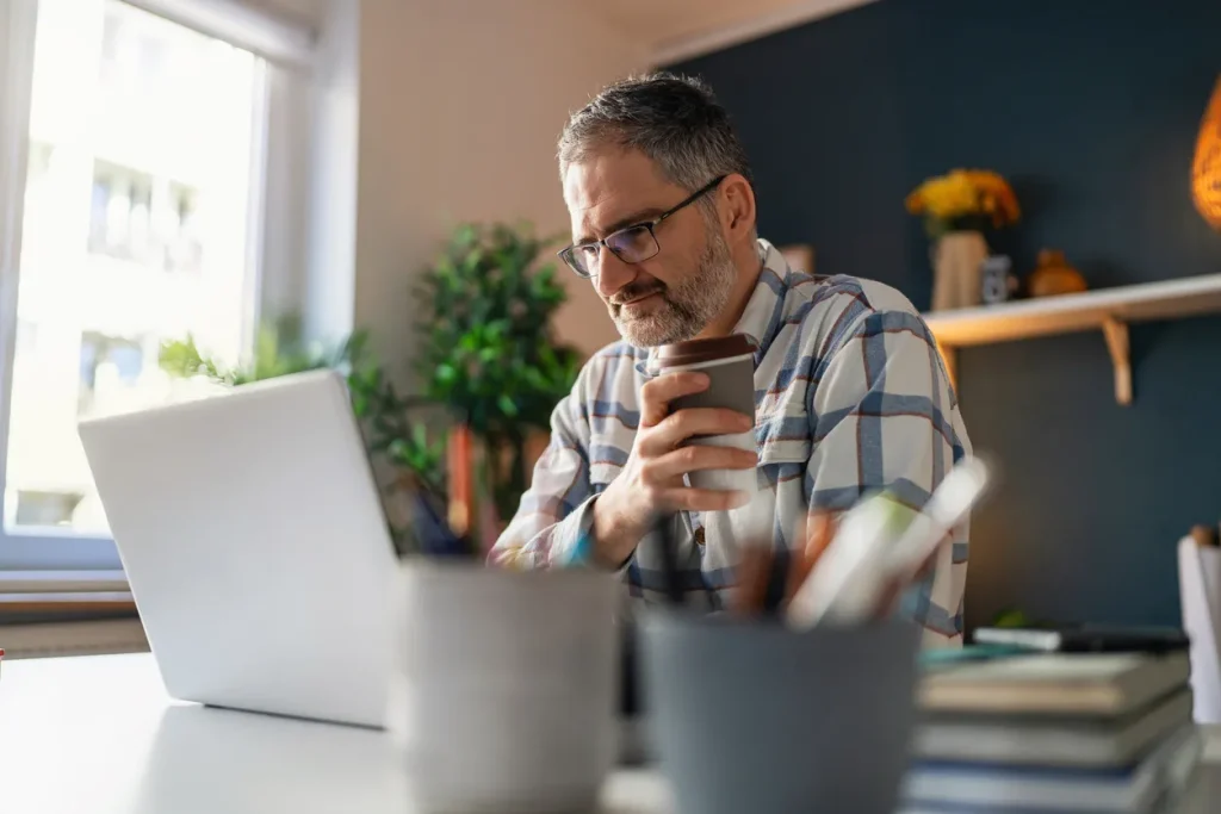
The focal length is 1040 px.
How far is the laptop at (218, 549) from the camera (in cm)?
79.1
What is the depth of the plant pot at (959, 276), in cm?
284.2
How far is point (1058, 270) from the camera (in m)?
2.70
